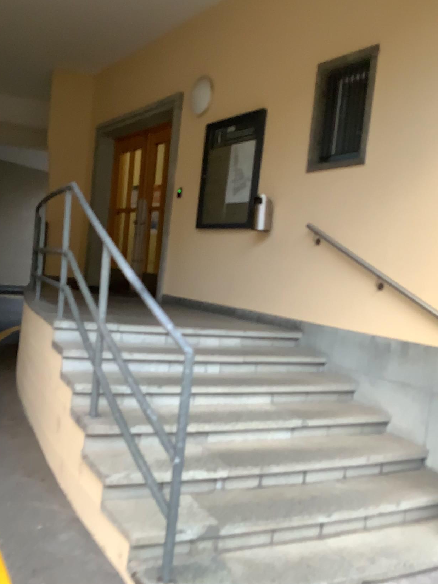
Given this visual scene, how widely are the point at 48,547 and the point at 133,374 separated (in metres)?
1.17

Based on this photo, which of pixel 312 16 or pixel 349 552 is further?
pixel 312 16

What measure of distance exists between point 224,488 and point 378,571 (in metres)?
0.83

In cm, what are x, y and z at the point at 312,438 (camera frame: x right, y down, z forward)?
(58, 92, 351)

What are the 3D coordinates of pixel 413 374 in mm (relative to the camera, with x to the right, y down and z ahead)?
(1291, 551, 3753)

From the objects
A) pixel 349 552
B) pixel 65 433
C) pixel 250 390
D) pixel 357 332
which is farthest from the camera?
pixel 357 332

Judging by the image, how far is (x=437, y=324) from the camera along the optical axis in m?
3.67

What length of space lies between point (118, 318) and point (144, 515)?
7.89 feet

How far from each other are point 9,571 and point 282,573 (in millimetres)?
1200

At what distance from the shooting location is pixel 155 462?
2918mm

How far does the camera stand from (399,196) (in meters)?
4.00

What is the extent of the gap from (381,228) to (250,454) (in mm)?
1945

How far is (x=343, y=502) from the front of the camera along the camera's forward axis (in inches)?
121

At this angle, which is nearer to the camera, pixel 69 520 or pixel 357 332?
pixel 69 520

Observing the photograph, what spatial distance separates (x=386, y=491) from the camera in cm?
325

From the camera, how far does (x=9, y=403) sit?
4.66 metres

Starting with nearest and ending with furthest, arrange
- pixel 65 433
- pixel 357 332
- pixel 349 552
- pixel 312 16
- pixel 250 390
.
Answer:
pixel 349 552, pixel 65 433, pixel 250 390, pixel 357 332, pixel 312 16

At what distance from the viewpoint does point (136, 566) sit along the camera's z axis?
7.86ft

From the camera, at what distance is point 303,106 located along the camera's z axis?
487cm

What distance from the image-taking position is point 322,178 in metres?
4.64

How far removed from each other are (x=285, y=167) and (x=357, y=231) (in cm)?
104

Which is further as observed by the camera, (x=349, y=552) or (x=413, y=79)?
(x=413, y=79)

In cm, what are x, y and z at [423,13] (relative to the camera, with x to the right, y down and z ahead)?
(140, -191, 392)
